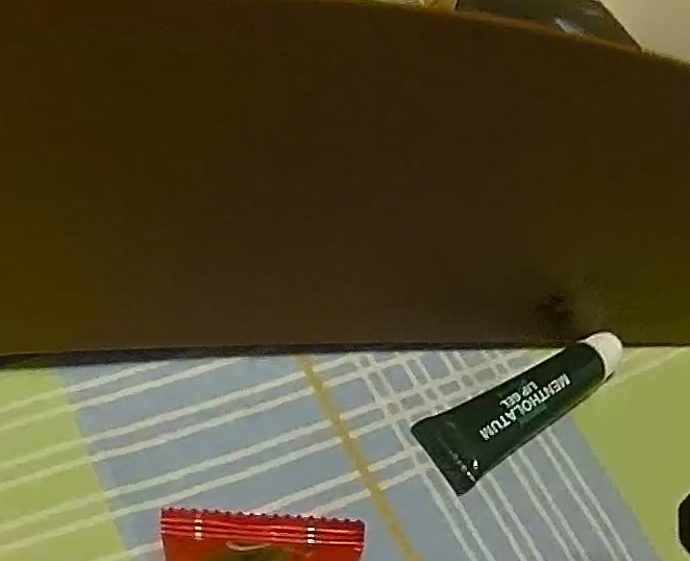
what is distance of the brown box at (274, 196) to the camera
Tell me briefly. Answer: The brown box at (274, 196) appears at a camera distance of 182 millimeters.
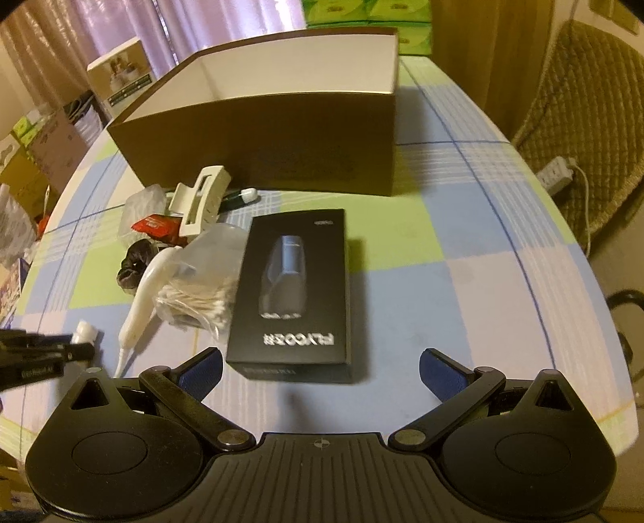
what is distance of pixel (461, 46) to the camera
Tell me briefly. Answer: Pixel (461, 46) appears at a camera distance of 525 millimeters.
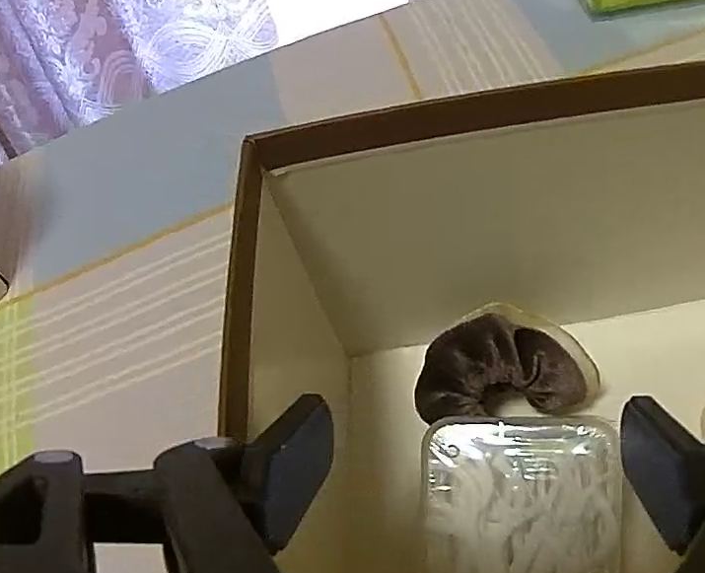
what is distance of the white box at (682, 184) to the camera
Tell me briefly. Answer: The white box at (682, 184) appears at a camera distance of 213 millimeters.
